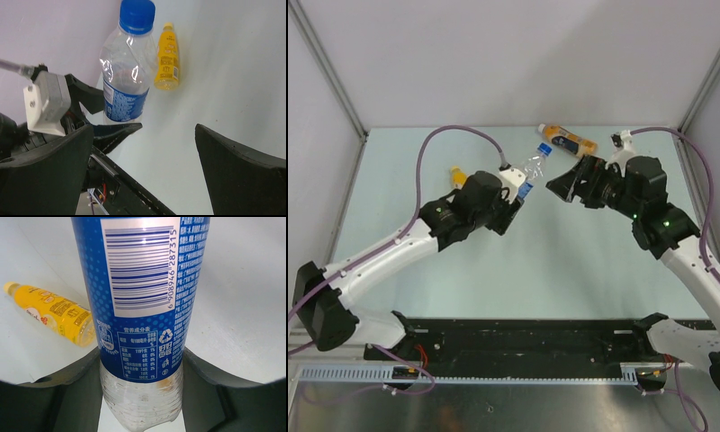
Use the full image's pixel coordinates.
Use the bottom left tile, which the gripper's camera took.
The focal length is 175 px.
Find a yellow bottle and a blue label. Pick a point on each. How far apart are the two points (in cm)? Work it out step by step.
Yellow bottle: pixel (53, 313), depth ≈ 31.0 cm
Blue label: pixel (143, 284), depth ≈ 7.0 cm
Difference in the image plane ≈ 16.2 cm
Depth difference = 31.0 − 7.0 = 24.0 cm
Distance = √(difference in the image plane² + depth difference²) = √(16.2² + 24.0²) = 29.0 cm
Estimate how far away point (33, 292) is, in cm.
33.1
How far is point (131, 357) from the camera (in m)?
0.090
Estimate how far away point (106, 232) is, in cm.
6.0
